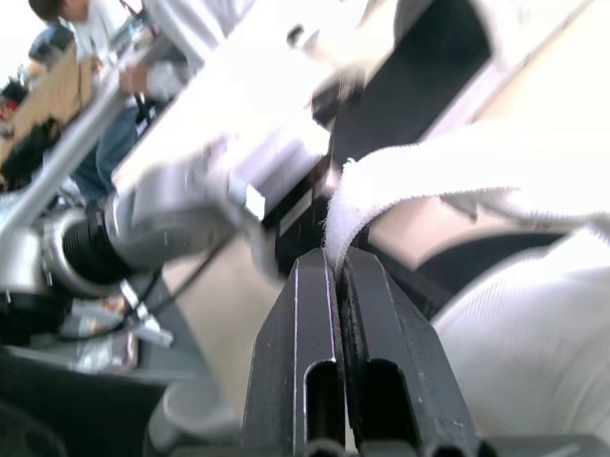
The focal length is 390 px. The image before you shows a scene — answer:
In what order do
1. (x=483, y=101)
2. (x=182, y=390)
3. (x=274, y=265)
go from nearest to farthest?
(x=274, y=265), (x=483, y=101), (x=182, y=390)

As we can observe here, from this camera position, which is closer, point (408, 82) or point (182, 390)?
point (408, 82)

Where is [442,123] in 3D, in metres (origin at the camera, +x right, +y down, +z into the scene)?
(0.083, -0.063, 0.233)

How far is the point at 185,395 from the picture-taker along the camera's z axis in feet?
1.293

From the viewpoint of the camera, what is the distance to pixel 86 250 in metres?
0.254

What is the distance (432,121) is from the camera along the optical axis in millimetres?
232

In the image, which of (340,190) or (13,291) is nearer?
(340,190)

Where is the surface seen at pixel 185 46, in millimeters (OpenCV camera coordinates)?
(-288, -440, 931)

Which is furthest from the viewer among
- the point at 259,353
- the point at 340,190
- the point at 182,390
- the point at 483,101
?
the point at 182,390

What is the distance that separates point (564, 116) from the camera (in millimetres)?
207

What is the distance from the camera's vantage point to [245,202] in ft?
0.454

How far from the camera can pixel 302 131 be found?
0.135 meters

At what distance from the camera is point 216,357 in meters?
0.265

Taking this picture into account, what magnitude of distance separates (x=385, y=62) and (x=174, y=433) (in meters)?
0.377

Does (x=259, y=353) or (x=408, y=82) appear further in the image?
(x=408, y=82)

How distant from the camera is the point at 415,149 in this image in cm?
8.3

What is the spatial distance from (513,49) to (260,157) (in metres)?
0.188

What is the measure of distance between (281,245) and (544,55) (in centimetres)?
20.3

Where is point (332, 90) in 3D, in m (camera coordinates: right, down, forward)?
(0.011, -0.058, 0.162)

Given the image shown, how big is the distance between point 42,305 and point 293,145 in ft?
0.758

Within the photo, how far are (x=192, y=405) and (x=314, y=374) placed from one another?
1.237ft

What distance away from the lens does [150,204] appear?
0.239 metres
